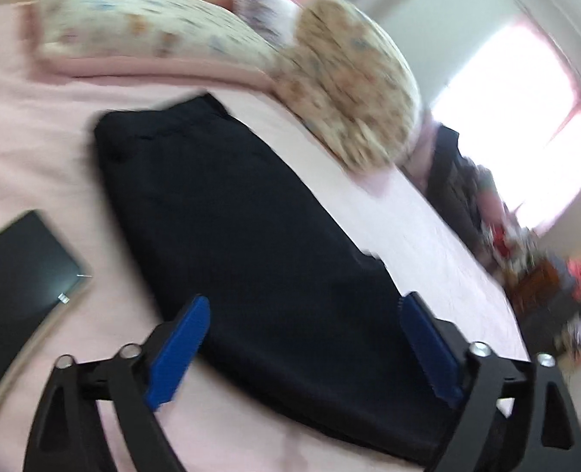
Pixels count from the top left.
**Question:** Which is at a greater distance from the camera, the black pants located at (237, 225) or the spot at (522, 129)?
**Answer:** The spot at (522, 129)

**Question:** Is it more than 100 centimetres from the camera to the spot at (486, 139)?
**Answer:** Yes

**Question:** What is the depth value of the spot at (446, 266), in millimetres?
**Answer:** 682 millimetres

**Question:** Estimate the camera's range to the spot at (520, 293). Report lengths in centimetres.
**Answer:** 149.7 centimetres

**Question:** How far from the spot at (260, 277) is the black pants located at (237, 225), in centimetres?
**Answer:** 4.5 centimetres

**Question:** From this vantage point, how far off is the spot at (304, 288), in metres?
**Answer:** 0.206 metres

